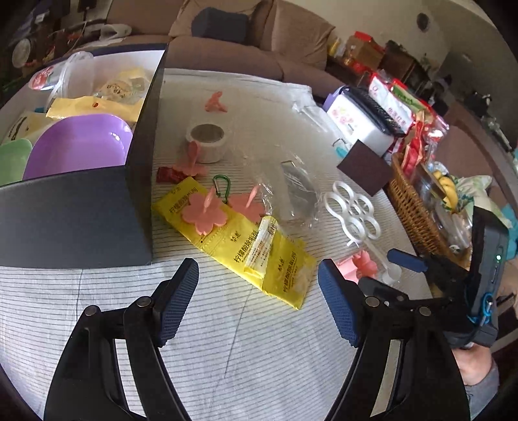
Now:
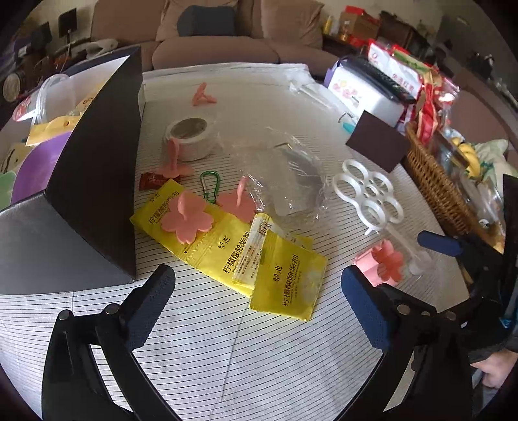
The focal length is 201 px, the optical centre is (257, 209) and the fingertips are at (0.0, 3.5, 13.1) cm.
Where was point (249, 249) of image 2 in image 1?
[260, 243]
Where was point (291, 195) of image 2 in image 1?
[293, 205]
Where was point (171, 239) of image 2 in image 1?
[190, 229]
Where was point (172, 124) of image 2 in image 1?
[191, 126]
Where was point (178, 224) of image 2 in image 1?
[197, 217]
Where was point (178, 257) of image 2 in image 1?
[194, 245]
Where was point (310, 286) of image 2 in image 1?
[303, 279]
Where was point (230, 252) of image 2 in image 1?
[241, 245]
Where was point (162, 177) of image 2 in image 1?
[180, 174]
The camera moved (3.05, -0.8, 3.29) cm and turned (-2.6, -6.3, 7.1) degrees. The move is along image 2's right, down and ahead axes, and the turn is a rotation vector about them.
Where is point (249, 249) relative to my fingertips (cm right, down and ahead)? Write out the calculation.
Match in image 1: (260, 243)
Lens distortion: small
With the camera's turn undone = (260, 243) rotated by (2.6, 6.3, -7.1) degrees = (286, 232)
Disparity in x = 286 - 249 = 37 px
Pixels from centre = 286 - 257 = 29 px
Depth = (focal length * move right - pixels from centre * move ahead) / disparity = (201 * 3.05 - 29 * 3.29) / 37 = (613.05 - 95.41) / 37 = 517.64 / 37 = 14.0 cm
Right of the camera = (x - centre x) * depth / focal length = (249 - 257) * 14.0 / 201 = -0.6 cm
Down from the camera = (y - centre y) * depth / focal length = (249 - 209) * 14.0 / 201 = 2.8 cm
Offset = (right, down, depth) - fingertips = (-0.6, 2.8, 14.0) - (0.0, 3.5, 13.1) = (-0.6, -0.7, 0.9) cm
Between the fingers? maybe
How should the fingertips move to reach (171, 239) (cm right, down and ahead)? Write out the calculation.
Match in image 1: (190, 229)
Lens distortion: too large to triangulate
Depth ~ 15.4 cm
Right of the camera ~ -7.1 cm
Down from the camera ~ 2.5 cm
Offset = (right, down, depth) - fingertips = (-7.1, 2.5, 15.4) - (0.0, 3.5, 13.1) = (-7.1, -1.0, 2.3) cm
Between the fingers? no
